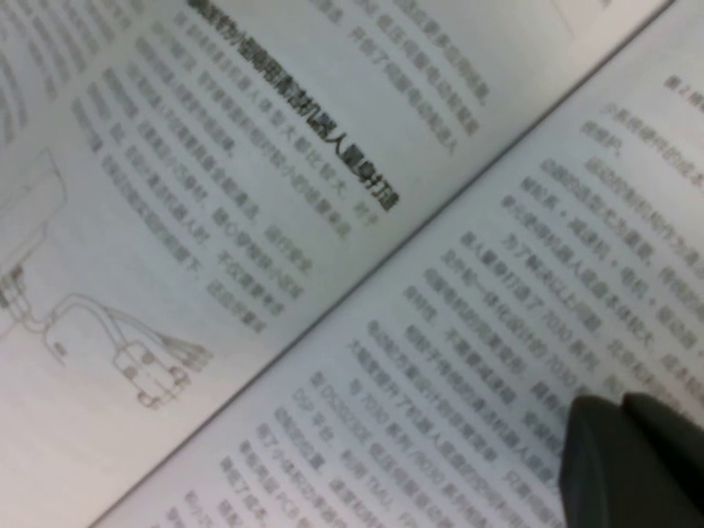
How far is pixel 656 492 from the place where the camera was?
87mm

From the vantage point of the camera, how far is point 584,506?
0.342 ft

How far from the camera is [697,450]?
9.7 cm

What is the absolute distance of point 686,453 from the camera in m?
0.096

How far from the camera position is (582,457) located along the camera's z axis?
0.107 m
